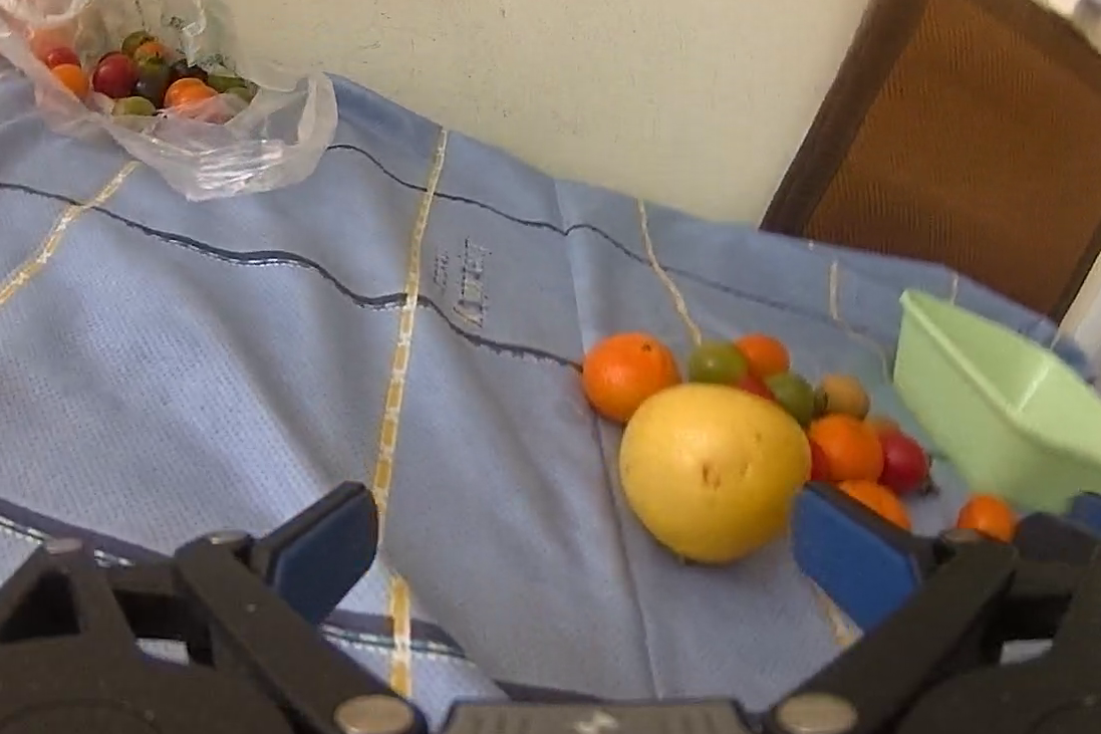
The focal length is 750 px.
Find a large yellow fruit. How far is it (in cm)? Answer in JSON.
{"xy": [713, 460], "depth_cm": 21.4}
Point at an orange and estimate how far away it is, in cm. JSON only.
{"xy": [623, 370], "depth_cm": 28.4}
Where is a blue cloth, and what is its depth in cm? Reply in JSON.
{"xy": [183, 370], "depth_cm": 20.9}
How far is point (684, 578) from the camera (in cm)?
23.1
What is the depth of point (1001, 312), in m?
0.647
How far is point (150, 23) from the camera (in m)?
0.430
